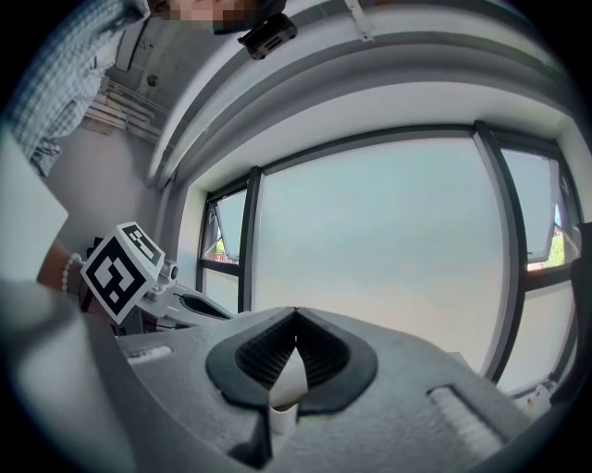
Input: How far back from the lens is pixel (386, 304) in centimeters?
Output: Estimated at 60.4cm.
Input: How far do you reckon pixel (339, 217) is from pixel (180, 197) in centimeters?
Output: My estimate is 200.9cm.
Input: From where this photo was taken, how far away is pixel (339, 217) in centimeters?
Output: It's about 80.6cm away.
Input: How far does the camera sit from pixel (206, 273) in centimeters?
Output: It's 143.3cm away.
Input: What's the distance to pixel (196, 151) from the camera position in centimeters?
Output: Depth: 114.0cm.
